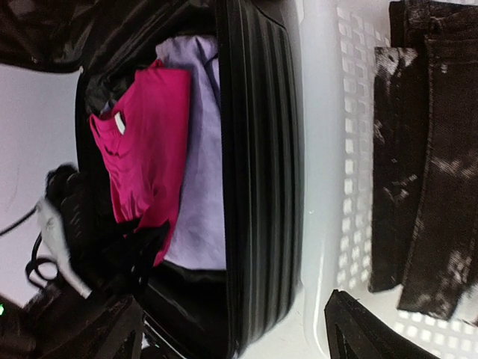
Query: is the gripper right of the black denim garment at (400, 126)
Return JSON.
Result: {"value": false}
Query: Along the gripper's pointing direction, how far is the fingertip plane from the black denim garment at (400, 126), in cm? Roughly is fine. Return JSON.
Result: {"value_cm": 6}
